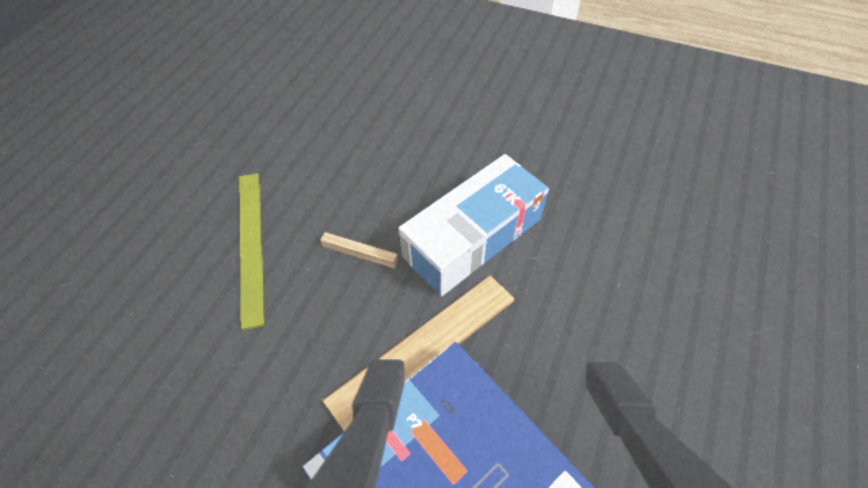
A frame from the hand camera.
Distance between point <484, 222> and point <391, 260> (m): 0.088
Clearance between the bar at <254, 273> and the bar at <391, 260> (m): 0.054
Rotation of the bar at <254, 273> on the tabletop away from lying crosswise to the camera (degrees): 78
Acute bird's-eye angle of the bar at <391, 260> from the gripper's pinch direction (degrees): 18
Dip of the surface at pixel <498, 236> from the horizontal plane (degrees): 90
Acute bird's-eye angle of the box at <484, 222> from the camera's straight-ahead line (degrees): 51
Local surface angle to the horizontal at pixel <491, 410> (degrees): 0
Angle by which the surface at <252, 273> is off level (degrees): 0
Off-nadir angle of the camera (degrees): 34
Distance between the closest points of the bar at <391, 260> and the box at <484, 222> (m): 0.005
